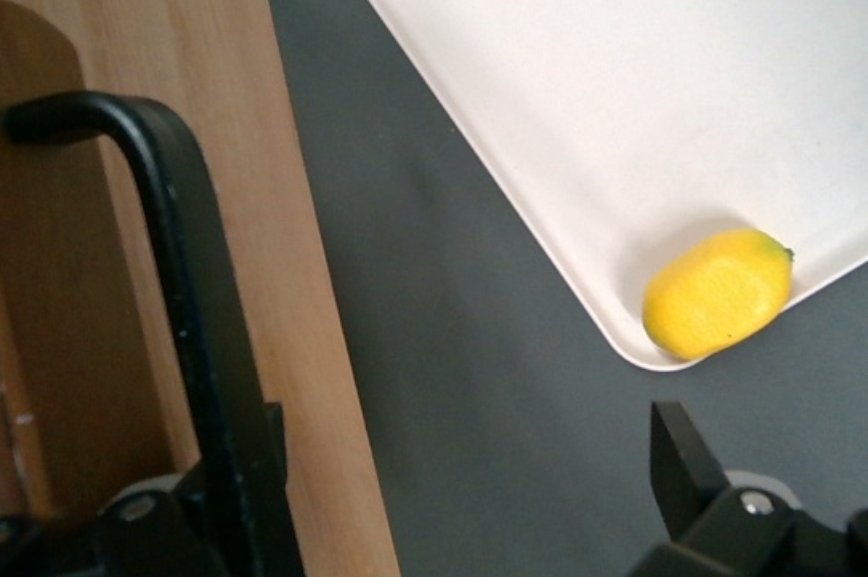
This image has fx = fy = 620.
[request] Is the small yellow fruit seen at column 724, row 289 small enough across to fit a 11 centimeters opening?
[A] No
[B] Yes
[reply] [B] Yes
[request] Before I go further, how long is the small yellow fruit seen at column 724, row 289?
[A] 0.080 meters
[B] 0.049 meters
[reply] [A] 0.080 meters
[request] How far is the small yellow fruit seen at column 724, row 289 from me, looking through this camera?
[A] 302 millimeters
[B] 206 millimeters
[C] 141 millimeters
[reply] [A] 302 millimeters
